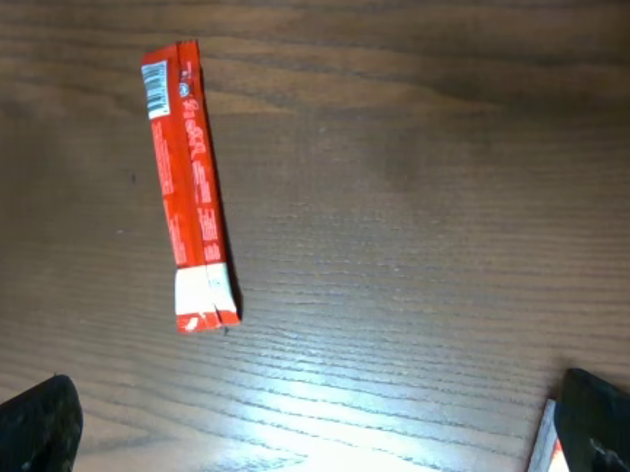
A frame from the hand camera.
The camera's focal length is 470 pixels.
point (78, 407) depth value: 9 cm
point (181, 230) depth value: 25 cm
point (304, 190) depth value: 24 cm
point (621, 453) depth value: 8 cm
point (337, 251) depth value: 24 cm
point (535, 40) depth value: 22 cm
